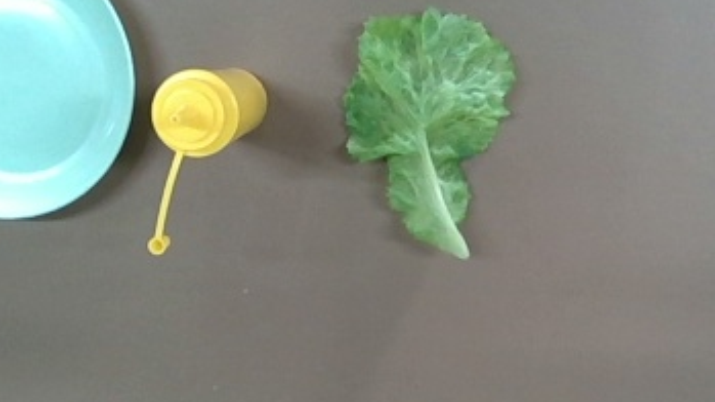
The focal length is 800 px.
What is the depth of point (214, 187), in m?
0.586
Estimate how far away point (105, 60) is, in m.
0.557
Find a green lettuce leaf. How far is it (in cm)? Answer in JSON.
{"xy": [435, 76], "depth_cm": 54.8}
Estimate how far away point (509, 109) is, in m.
0.567
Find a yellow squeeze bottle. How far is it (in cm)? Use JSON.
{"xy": [203, 107], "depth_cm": 42.1}
